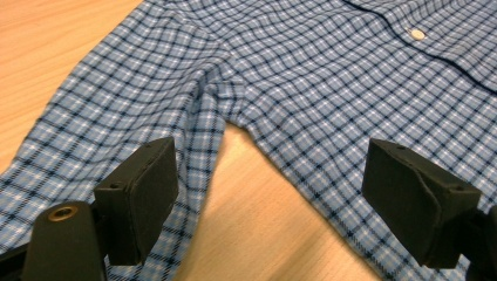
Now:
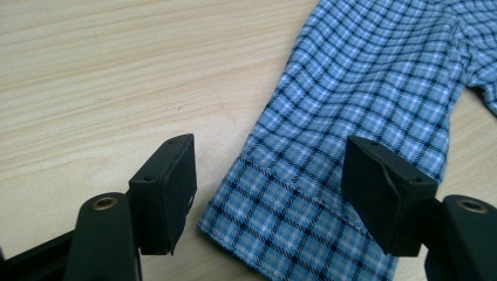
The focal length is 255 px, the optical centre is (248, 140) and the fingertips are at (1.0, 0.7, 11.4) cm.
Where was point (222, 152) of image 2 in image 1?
out of view
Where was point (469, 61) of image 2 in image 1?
[234, 101]
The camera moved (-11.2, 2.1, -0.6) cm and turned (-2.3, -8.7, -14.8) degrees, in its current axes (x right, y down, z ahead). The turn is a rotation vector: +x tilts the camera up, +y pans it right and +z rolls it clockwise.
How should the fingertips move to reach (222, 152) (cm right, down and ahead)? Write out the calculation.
In image 1: out of view, so can't triangulate
Estimated depth ≈ 12.3 cm
Right of the camera = (x - centre x) · depth / focal length = (222 - 248) · 12.3 / 255 = -1.3 cm
Down from the camera = (y - centre y) · depth / focal length = (152 - 140) · 12.3 / 255 = 0.6 cm
From the fingertips = (right, down, depth) - fingertips = (-1.3, 0.6, 12.3) - (1.0, 0.7, 11.4) = (-2.3, -0.1, 0.9) cm
Between the fingers? maybe
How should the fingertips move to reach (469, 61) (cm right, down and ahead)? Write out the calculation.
In image 1: (234, 101)
Lens distortion: small
With the camera's turn undone = (234, 101) rotated by (2.3, 8.7, 14.8) degrees = (284, 93)
Shift in x = 284 - 469 = -185 px
Pixels from centre = 284 - 248 = 36 px
Depth = (focal length · move right - pixels from centre · move ahead) / shift = (255 · (-11.2) - 36 · (-0.6)) / (-185) = (-2856 - (-21.6)) / (-185) = -2834.4 / (-185) = 15.3 cm
Right of the camera ≈ 13.4 cm
Down from the camera ≈ -4.8 cm
From the fingertips = (right, down, depth) - fingertips = (13.4, -4.8, 15.3) - (1.0, 0.7, 11.4) = (12.4, -5.5, 3.9) cm
Between the fingers? no
